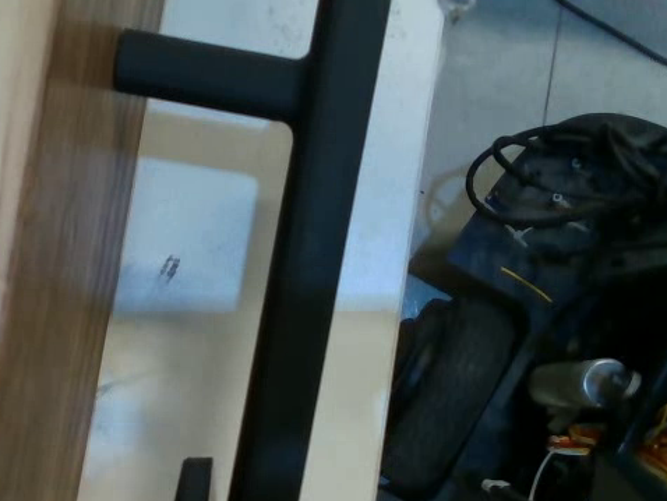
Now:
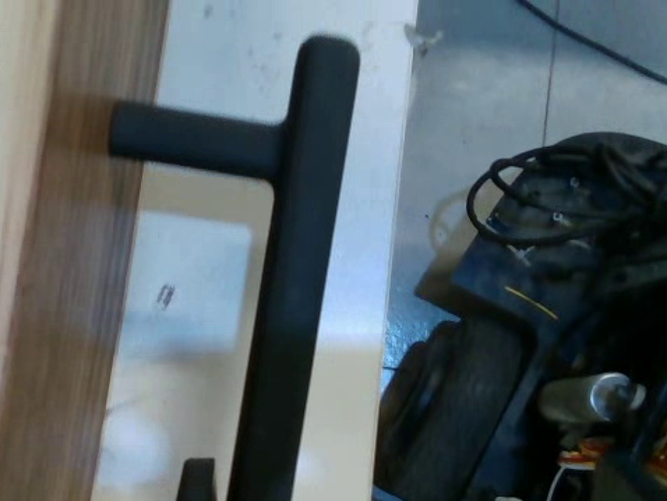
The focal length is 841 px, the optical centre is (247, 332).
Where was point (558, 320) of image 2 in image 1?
[553, 303]
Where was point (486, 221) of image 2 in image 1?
[485, 199]
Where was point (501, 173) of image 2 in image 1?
[503, 151]
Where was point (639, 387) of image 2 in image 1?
[635, 374]
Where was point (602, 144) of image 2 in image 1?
[606, 125]
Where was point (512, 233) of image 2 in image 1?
[510, 213]
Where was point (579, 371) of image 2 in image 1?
[573, 356]
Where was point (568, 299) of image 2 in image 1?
[564, 282]
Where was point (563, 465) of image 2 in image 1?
[551, 449]
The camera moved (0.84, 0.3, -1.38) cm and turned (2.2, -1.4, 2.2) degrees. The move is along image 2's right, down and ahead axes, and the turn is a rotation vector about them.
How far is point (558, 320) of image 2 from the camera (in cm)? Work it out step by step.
In image 1: (553, 303)
Lens distortion: small
Corrected for the turn = (553, 303) rotated by (-2.2, 1.4, -2.2) degrees = (575, 323)
Disparity in x = 575 − 558 = 17 px
Pixels from centre = 575 − 247 = 328 px
Depth = (focal length × move right − pixels from centre × move ahead) ÷ disparity = (841 × 0.84 − 328 × (-1.38)) ÷ 17 = (706.44 − (-452.64)) ÷ 17 = 1159.08 ÷ 17 = 68.2 cm
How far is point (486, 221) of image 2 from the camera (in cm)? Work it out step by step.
In image 1: (485, 199)
Lens distortion: small
Corrected for the turn = (485, 199) rotated by (-2.2, 1.4, -2.2) degrees = (501, 222)
Disparity in x = 501 − 486 = 15 px
Pixels from centre = 501 − 247 = 254 px
Depth = (focal length × move right − pixels from centre × move ahead) ÷ disparity = (841 × 0.84 − 254 × (-1.38)) ÷ 15 = (706.44 − (-350.52)) ÷ 15 = 1056.96 ÷ 15 = 70.5 cm
